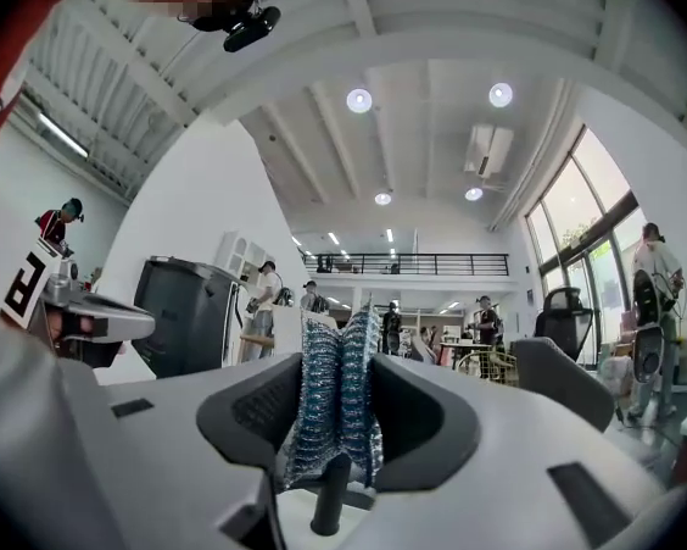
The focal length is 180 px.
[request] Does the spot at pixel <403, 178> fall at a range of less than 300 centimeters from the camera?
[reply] Nope
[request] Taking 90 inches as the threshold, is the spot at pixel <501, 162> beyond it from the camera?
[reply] Yep
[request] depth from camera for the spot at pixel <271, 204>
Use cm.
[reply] Approx. 323.1 centimeters
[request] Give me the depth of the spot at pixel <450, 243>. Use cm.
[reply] Approx. 546.9 centimeters
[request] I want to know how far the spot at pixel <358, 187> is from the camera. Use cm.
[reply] Approx. 644.5 centimeters
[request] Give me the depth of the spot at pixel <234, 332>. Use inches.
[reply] Approx. 45.5 inches
